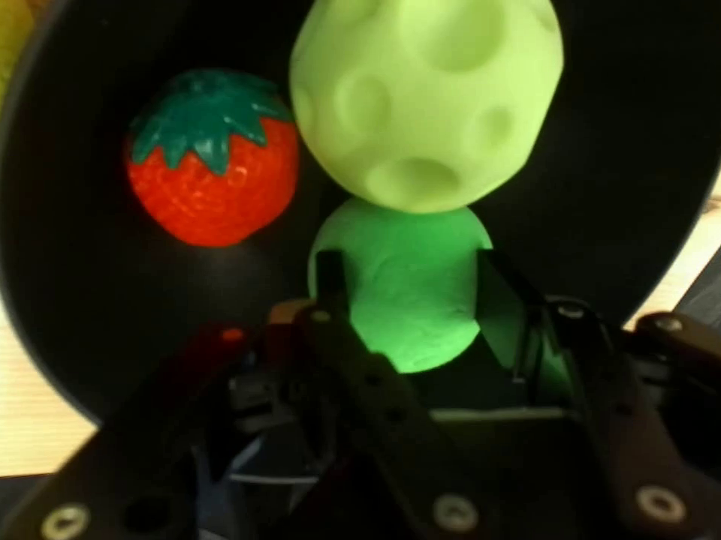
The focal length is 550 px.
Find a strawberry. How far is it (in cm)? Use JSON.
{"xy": [218, 183], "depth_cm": 13.6}
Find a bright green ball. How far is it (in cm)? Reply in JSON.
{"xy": [414, 322], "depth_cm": 15.6}
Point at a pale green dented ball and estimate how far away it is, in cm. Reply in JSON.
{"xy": [428, 106], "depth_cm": 11.4}
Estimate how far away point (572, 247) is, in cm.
19.9
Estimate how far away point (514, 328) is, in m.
0.13
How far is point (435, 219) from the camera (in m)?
0.15
